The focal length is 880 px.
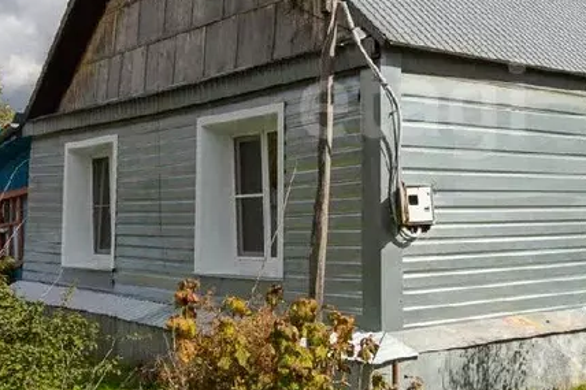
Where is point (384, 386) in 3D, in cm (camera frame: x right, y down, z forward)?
(47, 97, 458)

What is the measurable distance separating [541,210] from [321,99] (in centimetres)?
274

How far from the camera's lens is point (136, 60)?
1203 centimetres

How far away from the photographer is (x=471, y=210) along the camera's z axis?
8.14m

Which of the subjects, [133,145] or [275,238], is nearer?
[275,238]

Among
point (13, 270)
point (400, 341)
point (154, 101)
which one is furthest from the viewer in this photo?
point (13, 270)

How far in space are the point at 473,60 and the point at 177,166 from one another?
4189 mm

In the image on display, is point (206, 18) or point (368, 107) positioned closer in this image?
point (368, 107)

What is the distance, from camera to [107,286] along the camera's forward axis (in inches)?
480

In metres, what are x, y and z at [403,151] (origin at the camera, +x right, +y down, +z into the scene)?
(0.97, -0.38, 7.67)

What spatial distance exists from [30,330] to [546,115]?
516cm

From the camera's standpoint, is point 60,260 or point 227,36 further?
point 60,260

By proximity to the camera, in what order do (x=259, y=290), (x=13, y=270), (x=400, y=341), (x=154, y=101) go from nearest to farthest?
(x=400, y=341) → (x=259, y=290) → (x=154, y=101) → (x=13, y=270)

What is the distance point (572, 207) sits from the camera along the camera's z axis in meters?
9.01

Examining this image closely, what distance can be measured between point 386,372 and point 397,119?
212cm

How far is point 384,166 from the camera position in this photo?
764 cm

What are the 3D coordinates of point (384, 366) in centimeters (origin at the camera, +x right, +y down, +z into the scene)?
(75, 137, 725)

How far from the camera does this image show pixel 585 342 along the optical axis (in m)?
8.69

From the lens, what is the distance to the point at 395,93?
7600mm

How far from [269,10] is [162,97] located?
7.82 feet

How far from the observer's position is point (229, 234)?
1012 centimetres

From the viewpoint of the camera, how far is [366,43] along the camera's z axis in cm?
771

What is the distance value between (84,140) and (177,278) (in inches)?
136
